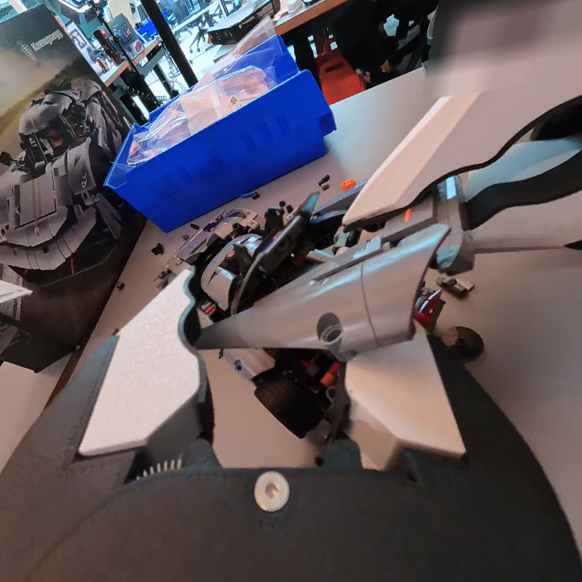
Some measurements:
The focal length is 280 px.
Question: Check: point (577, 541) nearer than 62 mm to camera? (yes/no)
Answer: no

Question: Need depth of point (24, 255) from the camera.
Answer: ~300 mm

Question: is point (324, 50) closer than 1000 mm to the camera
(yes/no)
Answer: no

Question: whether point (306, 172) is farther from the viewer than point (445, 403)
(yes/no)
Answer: yes

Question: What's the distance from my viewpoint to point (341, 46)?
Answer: ~1503 mm

